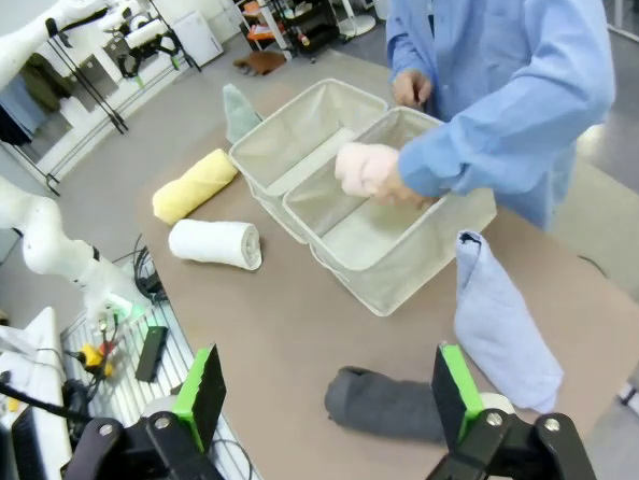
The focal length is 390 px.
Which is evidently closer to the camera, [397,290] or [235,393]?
[397,290]

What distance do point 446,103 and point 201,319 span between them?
64.1 centimetres

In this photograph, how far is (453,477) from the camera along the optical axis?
73mm

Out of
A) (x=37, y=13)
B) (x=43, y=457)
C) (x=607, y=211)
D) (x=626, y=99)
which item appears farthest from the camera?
(x=37, y=13)

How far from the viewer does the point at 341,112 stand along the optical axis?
864 millimetres

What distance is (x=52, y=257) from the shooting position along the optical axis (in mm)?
780

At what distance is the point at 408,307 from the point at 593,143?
1.80m

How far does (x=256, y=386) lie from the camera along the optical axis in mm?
612

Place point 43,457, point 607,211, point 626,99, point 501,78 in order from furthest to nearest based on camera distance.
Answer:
point 626,99 → point 607,211 → point 43,457 → point 501,78

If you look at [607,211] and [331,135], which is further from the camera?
[607,211]

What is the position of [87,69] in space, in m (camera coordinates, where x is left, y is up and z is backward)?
(2.412, 1.793, -3.298)

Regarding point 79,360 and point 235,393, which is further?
point 79,360

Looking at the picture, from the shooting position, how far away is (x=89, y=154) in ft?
12.42

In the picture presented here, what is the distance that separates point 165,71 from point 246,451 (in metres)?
4.29

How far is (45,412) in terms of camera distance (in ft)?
2.79

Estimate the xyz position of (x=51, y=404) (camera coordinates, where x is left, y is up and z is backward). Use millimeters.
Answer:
(523, -316, -583)

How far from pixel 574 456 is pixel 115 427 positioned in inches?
4.73

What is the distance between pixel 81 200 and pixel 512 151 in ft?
12.35

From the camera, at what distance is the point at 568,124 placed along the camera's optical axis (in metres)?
0.39

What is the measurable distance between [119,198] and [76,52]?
1.84 metres

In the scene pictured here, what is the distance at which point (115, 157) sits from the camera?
341.6 centimetres

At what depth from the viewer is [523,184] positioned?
455 mm

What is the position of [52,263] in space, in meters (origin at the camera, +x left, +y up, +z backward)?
(0.644, -0.052, -0.786)
